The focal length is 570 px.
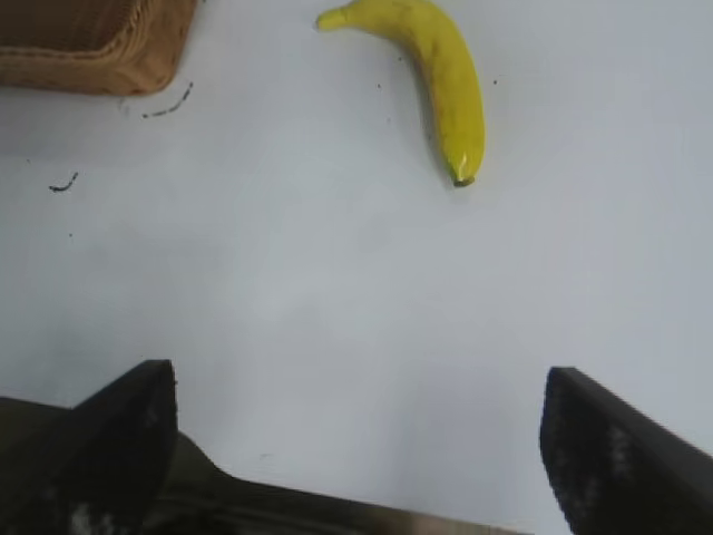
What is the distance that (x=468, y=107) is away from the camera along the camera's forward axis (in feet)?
1.23

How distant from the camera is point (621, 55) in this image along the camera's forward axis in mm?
411

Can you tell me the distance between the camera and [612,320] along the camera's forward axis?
0.36 m

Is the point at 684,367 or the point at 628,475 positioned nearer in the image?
the point at 628,475

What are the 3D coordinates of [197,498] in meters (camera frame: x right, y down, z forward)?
(-0.102, 0.153, 0.363)

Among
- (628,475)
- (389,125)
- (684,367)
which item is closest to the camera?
(628,475)

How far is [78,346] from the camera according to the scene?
0.40 meters

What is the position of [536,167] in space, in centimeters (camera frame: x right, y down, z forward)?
(12.1, -6.0, 39.3)

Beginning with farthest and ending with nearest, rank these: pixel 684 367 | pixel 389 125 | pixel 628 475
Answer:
pixel 389 125, pixel 684 367, pixel 628 475

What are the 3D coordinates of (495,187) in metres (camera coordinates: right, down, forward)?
(0.093, -0.046, 0.393)

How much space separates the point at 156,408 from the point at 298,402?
10.55 inches

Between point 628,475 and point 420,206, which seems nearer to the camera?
point 628,475

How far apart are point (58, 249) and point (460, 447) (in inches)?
12.37

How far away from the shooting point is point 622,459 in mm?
91

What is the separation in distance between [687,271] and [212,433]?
0.32m

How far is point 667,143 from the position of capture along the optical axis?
15.27 inches

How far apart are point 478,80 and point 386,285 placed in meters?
0.15

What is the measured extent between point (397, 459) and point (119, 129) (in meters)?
0.32

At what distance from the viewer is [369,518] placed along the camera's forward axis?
35.0 cm

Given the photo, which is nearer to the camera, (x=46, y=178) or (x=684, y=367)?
(x=684, y=367)

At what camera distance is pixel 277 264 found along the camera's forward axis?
39.6cm

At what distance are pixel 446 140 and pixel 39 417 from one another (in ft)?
1.08

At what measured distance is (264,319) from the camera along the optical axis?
1.267 ft
